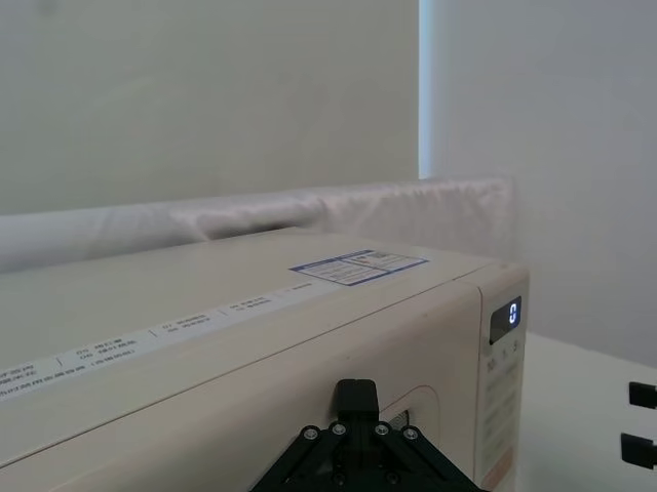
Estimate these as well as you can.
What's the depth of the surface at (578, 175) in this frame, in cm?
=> That's 76.5 cm.
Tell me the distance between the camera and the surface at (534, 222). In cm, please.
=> Looks like 83.5 cm.
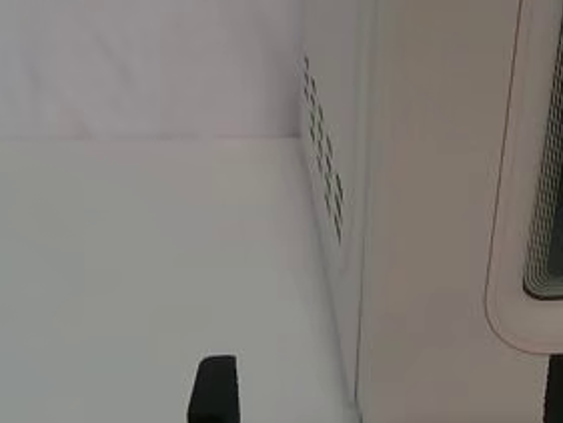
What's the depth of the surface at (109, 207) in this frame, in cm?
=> That's 49.0 cm.
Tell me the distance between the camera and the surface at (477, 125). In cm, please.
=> Looks like 23.8 cm.
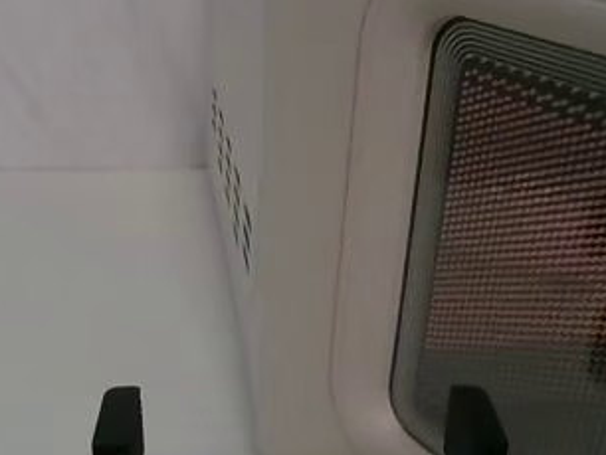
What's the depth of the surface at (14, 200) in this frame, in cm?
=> That's 51.1 cm.
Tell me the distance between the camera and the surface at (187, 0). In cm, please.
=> Looks like 51.8 cm.
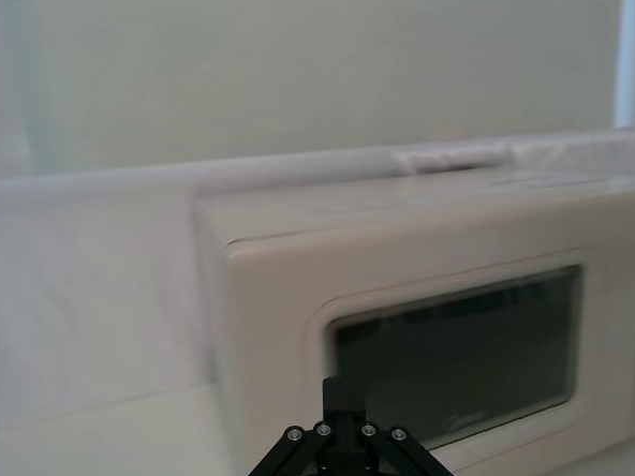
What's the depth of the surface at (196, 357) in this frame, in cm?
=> That's 56.7 cm.
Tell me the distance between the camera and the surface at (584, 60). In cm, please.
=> Looks like 85.7 cm.
